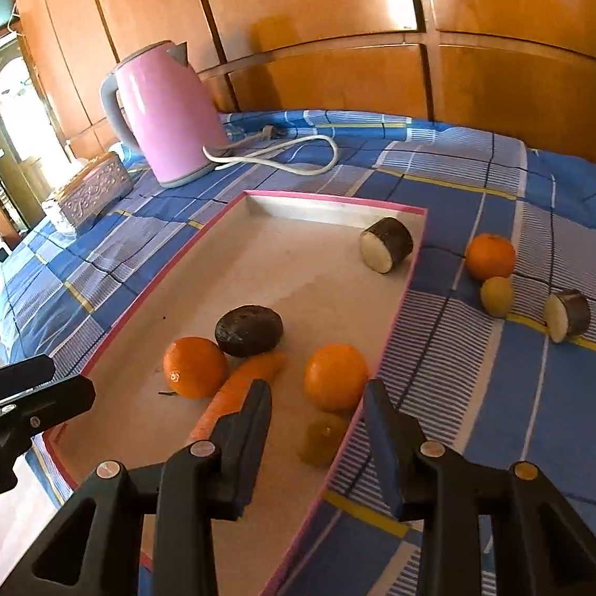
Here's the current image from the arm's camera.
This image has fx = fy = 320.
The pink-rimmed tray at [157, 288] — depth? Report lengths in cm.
24.1 cm

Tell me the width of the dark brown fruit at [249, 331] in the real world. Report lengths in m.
0.043 m

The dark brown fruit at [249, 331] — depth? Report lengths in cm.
18.9 cm

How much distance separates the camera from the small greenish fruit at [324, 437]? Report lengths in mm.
143 mm

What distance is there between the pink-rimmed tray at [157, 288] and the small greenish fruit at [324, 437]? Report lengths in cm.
18.3 cm

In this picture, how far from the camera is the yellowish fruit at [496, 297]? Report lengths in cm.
18.8 cm

